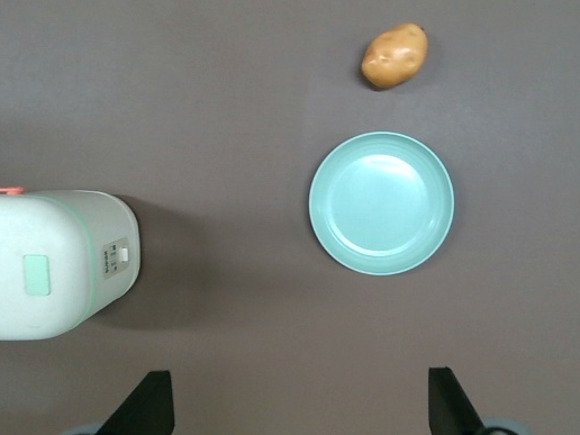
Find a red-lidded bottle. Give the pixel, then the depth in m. red-lidded bottle not visible
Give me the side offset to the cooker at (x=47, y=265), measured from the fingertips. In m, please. left 0.293 metres
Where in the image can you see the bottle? bottle not visible
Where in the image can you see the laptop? no laptop in this image
